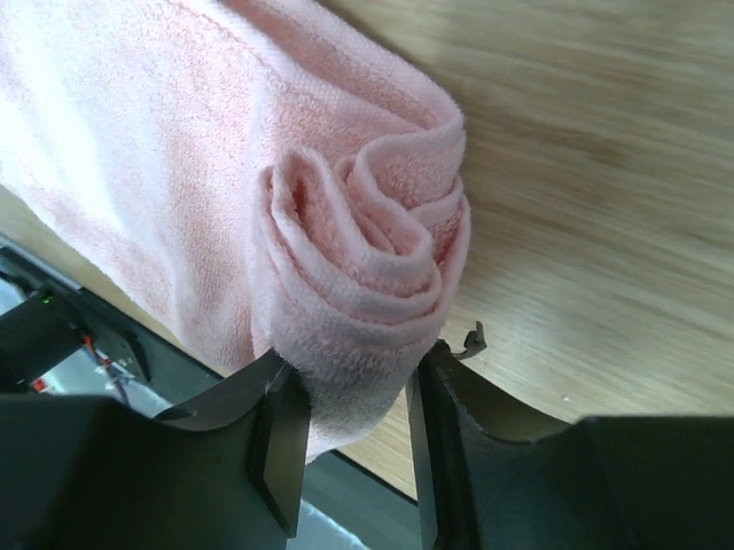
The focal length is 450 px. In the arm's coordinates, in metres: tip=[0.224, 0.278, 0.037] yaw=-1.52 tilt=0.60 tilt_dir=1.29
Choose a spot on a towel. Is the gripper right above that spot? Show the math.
Towel: pixel (250, 165)
Going straight down, the gripper lands at: (400, 284)
Offset right in the image ≈ -0.049 m
Offset up in the image ≈ 0.043 m
Image right, in the arm's axes = (cos(yaw), sin(yaw)) = (cos(-1.52), sin(-1.52)) = (0.051, -0.999)
Image up, in the arm's axes = (-sin(yaw), cos(yaw)) = (0.999, 0.051)
Move = offset right · image right + offset up · image up = -0.049 · (0.051, -0.999) + 0.043 · (0.999, 0.051) = (0.040, 0.051) m
Goal = tip + move = (0.224, 0.278) + (0.040, 0.051) = (0.264, 0.329) m
Length of the move = √(0.040² + 0.051²) = 0.065 m
Lined up (within 0.02 m)? 0.065 ≥ 0.02, so no
